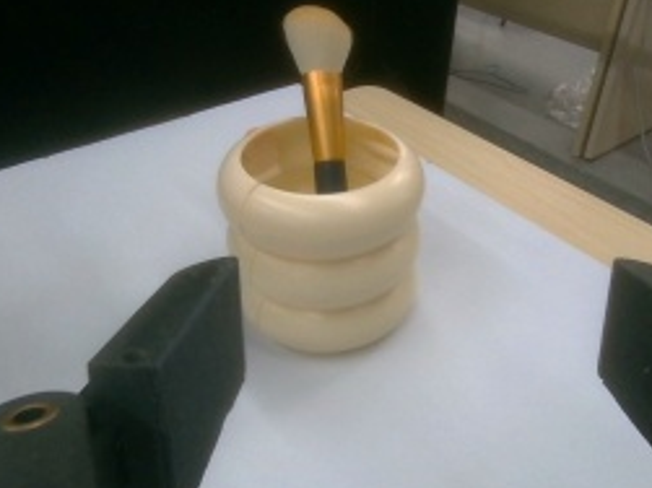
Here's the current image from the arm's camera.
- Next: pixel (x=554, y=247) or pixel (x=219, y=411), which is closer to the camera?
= pixel (x=219, y=411)
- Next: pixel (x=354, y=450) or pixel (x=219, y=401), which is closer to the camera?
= pixel (x=219, y=401)
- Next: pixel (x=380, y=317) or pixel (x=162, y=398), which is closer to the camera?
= pixel (x=162, y=398)
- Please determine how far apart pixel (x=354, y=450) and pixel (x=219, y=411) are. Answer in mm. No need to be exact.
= 194
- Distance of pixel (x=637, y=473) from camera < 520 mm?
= yes
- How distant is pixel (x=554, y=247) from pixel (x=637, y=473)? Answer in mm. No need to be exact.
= 165
